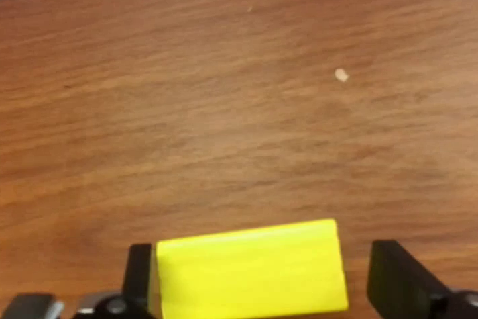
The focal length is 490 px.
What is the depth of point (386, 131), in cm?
19.2
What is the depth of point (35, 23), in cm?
23.8
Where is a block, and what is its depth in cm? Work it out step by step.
Position in the image: (253, 275)
Opposite edges: (246, 230), (255, 317)
Span in pixels = √((255 − 246)² + (317 − 230)²) = 87 px
True span ≈ 3.0 cm
Distance = focal length × true span ÷ span in pixels = 490 × 3.0 ÷ 87 = 16.9 cm
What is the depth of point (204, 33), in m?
0.216
